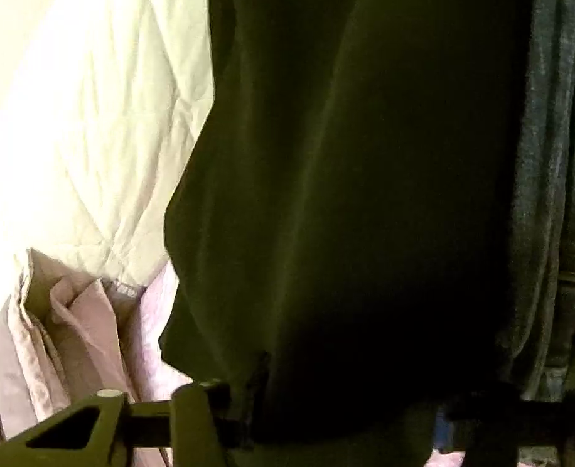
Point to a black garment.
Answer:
[354,150]

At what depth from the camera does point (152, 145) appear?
1.789 ft

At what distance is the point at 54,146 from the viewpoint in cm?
56.3

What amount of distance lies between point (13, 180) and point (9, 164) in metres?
0.025

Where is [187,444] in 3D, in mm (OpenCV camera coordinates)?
(-19, 37, 77)

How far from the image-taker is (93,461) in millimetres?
68

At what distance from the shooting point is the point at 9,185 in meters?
0.616

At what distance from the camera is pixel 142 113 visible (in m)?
0.520

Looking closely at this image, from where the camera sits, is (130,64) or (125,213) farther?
(125,213)

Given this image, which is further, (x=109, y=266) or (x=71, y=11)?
(x=109, y=266)

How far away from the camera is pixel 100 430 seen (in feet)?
0.262

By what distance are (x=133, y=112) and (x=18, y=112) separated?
0.644 ft

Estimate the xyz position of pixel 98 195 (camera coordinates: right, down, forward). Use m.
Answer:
(-0.251, -0.051, 0.587)

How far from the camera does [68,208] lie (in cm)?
60.3

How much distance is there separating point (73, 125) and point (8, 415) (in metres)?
0.374

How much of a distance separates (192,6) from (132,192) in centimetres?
24.7

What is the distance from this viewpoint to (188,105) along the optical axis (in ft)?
1.678

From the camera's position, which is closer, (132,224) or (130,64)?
(130,64)
